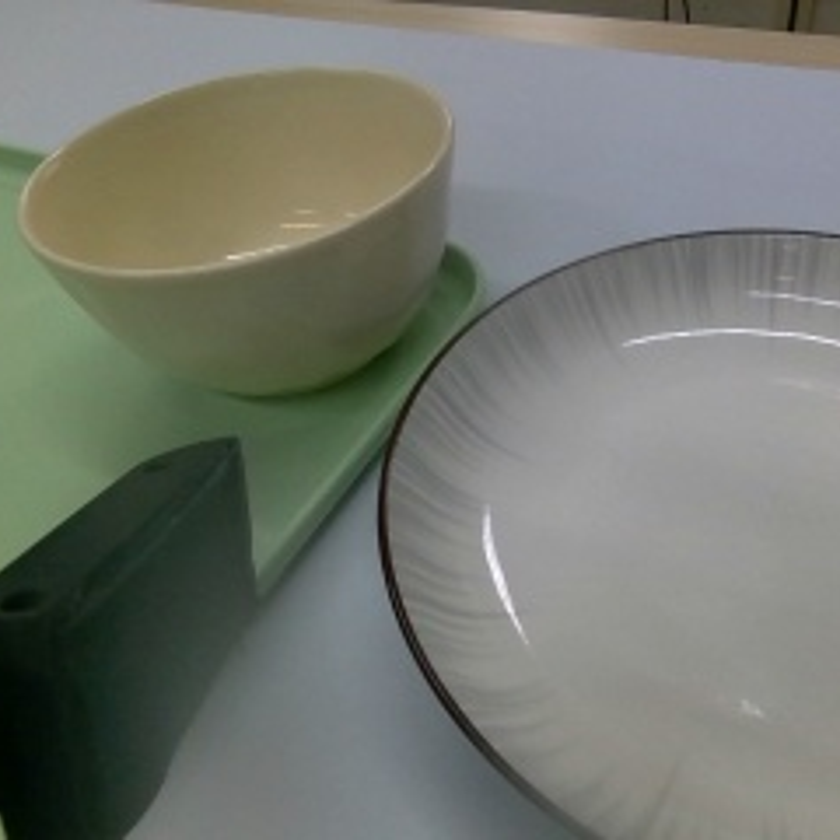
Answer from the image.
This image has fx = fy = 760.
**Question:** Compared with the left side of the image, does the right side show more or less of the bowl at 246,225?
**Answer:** Less

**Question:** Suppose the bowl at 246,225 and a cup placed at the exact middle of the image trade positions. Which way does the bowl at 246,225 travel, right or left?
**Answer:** Right

